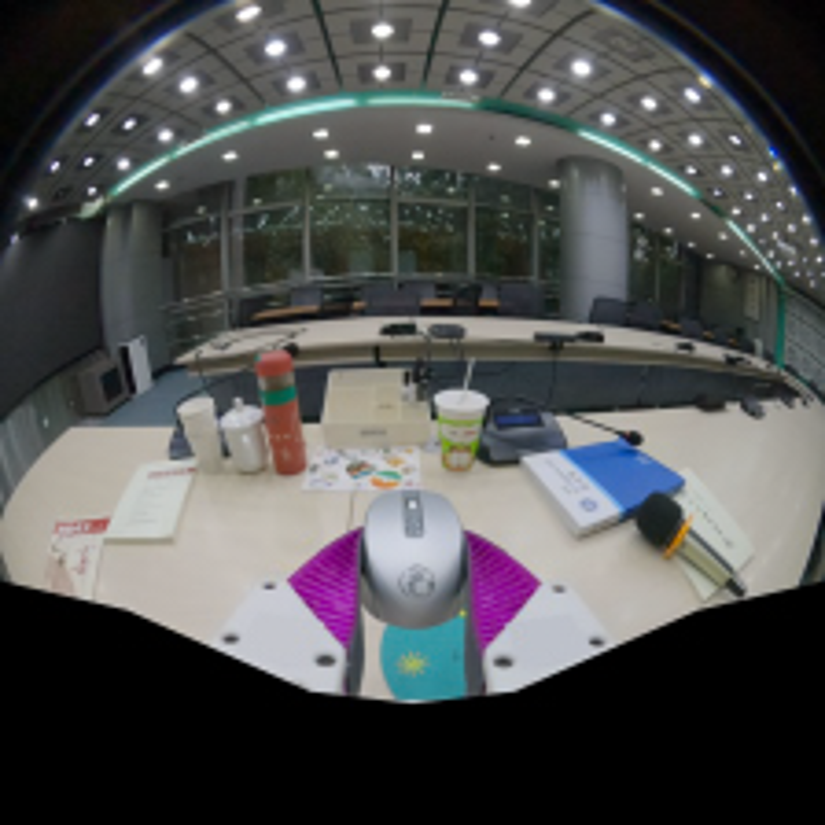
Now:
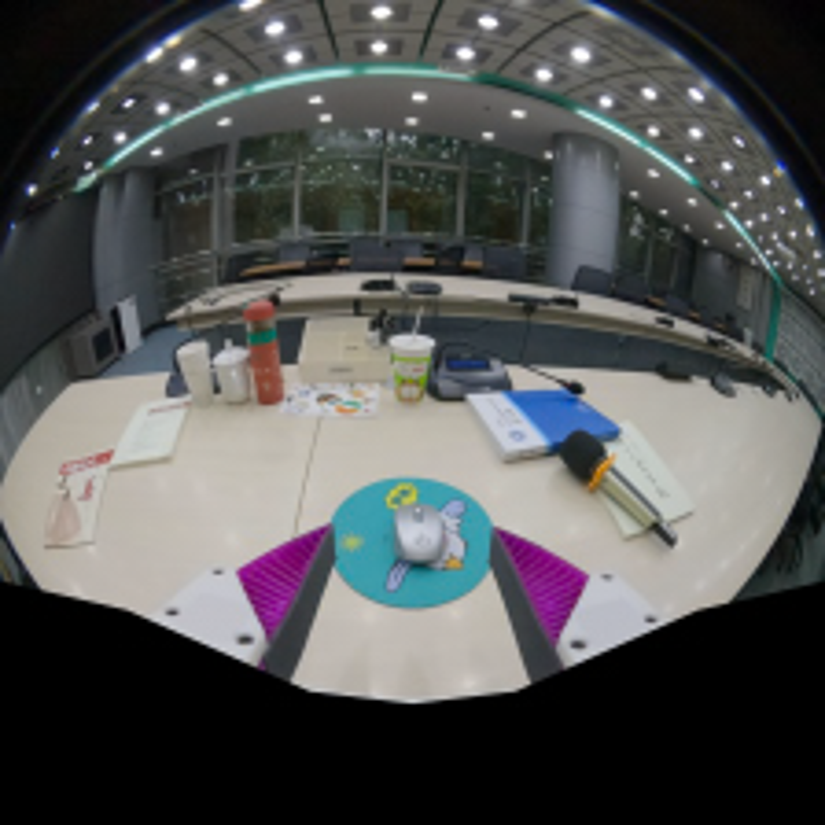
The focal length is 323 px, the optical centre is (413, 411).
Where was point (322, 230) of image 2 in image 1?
[332, 273]
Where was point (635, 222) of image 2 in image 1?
[639, 245]
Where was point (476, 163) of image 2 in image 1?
[482, 198]
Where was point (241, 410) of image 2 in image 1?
[256, 481]
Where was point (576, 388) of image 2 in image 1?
[635, 439]
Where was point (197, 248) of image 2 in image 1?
[208, 289]
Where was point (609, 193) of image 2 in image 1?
[617, 217]
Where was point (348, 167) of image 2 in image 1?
[355, 207]
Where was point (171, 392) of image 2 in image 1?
[174, 454]
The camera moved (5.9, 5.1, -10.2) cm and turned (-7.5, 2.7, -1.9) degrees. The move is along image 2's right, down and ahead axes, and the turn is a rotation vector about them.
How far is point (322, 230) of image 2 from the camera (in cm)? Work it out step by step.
Match in image 1: (332, 273)
Lens distortion: too large to triangulate
Estimated depth ~ 441.7 cm
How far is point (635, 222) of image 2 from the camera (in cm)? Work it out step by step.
Match in image 1: (639, 245)
Lens distortion: too large to triangulate
Estimated depth ~ 470.0 cm
